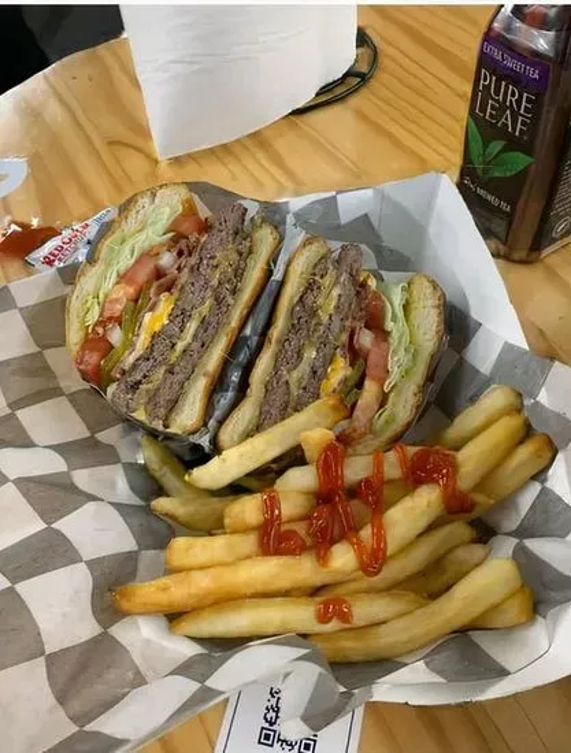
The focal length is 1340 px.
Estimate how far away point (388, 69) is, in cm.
81.5
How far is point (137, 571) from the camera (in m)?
0.545
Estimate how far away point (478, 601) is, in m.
0.494
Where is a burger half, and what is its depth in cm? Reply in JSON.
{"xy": [167, 304], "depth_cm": 62.6}
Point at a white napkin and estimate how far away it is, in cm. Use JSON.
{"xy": [233, 66], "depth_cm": 71.3}
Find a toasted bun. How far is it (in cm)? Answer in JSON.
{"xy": [227, 333], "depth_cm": 61.6}
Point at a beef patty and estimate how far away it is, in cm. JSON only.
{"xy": [185, 303], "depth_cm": 62.1}
